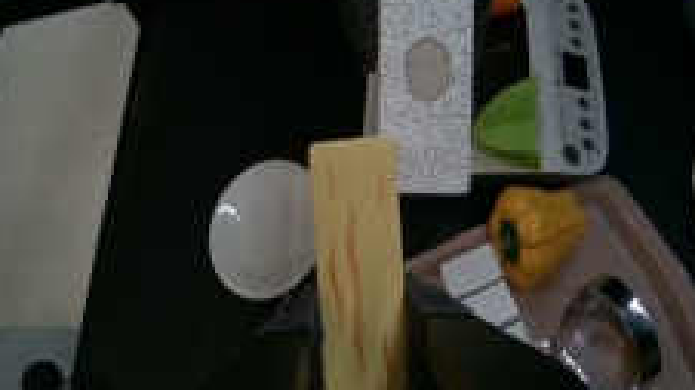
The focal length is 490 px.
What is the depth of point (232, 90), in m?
0.458
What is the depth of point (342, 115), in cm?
42.2
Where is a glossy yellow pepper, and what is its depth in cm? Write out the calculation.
Pixel: (530, 231)
Opposite edges: (490, 237), (579, 237)
Span in pixels = 579 − 490 = 89 px
Actual span ≈ 5.7 cm
Depth = focal length × actual span ÷ span in pixels = 490 × 5.7 ÷ 89 = 31.4 cm
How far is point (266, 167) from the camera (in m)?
0.407
